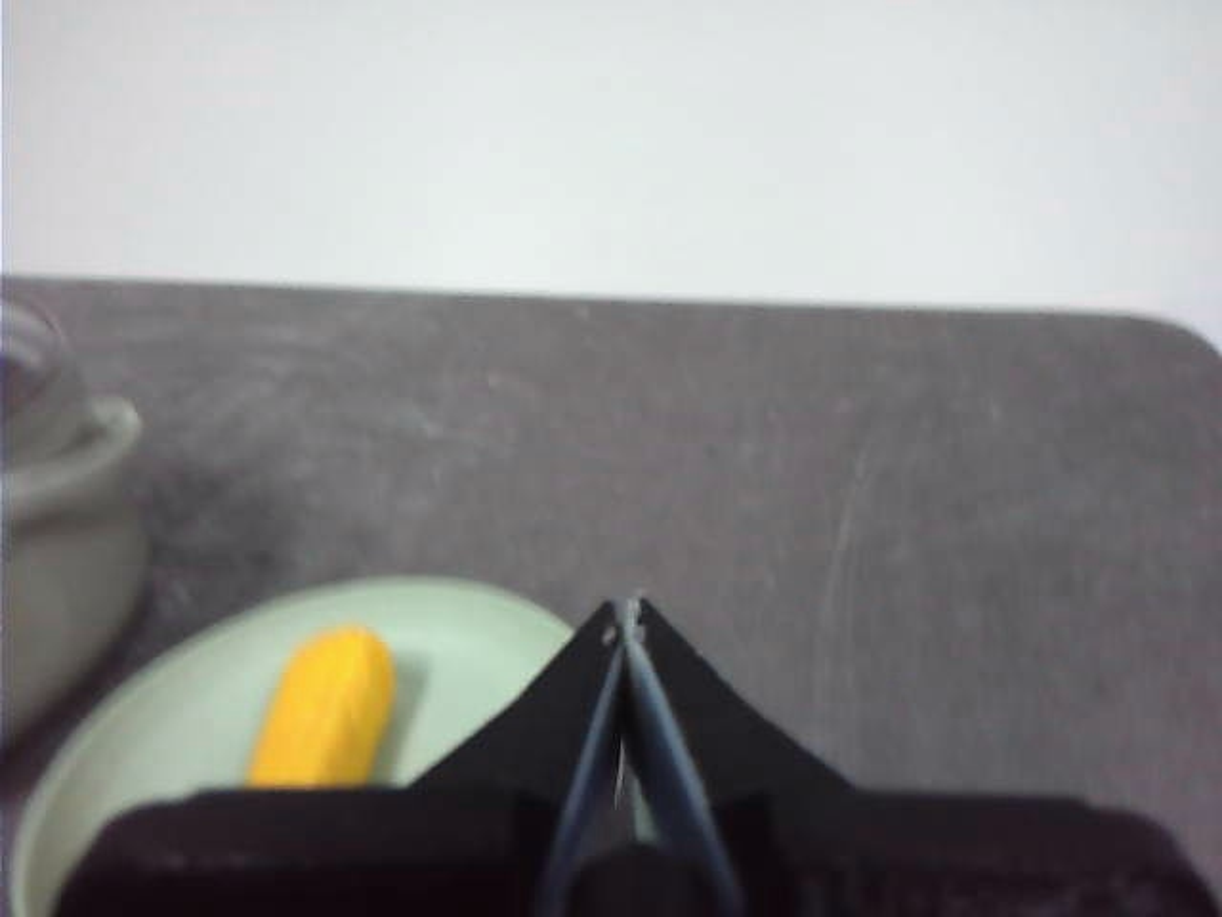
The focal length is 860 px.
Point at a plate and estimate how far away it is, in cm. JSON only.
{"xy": [176, 730], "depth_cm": 34.0}
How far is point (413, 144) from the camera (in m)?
0.76
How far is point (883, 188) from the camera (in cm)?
71.5
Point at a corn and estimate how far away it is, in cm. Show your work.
Location: (329, 715)
Endpoints: (276, 697), (383, 732)
Apparent span = sqrt((383 - 276)**2 + (732 - 697)**2) = 113 px
Physical span ~ 4.2 cm
Depth = focal length * physical span / apparent span = 860 * 4.2 / 113 = 32.0 cm
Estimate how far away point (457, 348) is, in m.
0.70
